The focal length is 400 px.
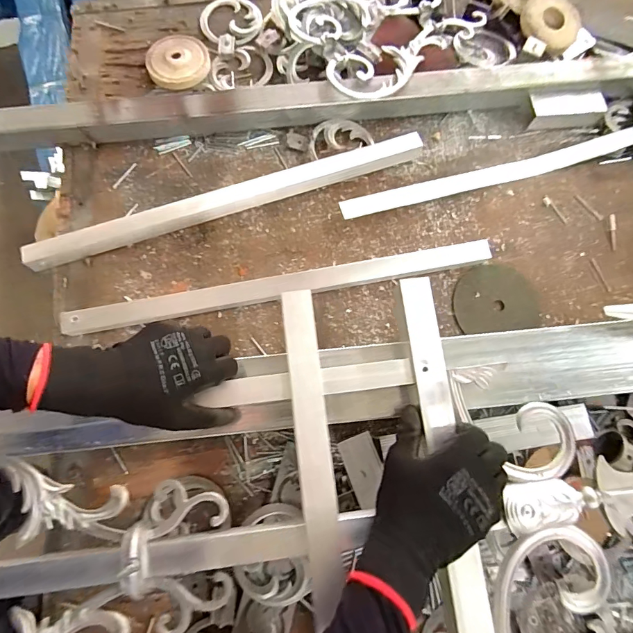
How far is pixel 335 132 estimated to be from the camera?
1.969ft

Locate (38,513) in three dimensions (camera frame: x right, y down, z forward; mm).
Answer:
(-255, 181, 367)

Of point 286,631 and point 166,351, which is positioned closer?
point 166,351

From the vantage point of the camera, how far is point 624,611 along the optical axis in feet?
1.46

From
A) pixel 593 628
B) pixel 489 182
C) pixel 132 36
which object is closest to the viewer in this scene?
pixel 593 628

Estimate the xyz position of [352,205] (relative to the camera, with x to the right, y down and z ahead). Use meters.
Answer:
(0.049, -0.152, 0.549)

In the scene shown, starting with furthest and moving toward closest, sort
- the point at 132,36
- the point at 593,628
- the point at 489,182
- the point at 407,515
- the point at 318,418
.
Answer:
the point at 132,36, the point at 489,182, the point at 593,628, the point at 318,418, the point at 407,515

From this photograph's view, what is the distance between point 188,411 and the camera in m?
0.37

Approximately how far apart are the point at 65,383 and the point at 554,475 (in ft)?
1.46

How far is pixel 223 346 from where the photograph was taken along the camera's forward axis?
401 millimetres

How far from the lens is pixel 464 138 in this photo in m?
0.60

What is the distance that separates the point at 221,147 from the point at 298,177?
0.472 feet

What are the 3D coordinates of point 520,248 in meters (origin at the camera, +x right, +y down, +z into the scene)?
(0.282, -0.094, 0.553)

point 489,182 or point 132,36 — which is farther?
point 132,36

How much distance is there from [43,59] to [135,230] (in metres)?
1.20

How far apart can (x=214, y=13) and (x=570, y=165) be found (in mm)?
615

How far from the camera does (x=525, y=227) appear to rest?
563mm

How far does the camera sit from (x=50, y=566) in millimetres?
353

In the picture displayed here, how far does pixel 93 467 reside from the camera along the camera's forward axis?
0.48m

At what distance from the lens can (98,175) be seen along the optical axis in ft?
1.89

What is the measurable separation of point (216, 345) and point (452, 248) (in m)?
0.33

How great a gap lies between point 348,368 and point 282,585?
258 millimetres

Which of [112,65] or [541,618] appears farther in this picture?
[112,65]
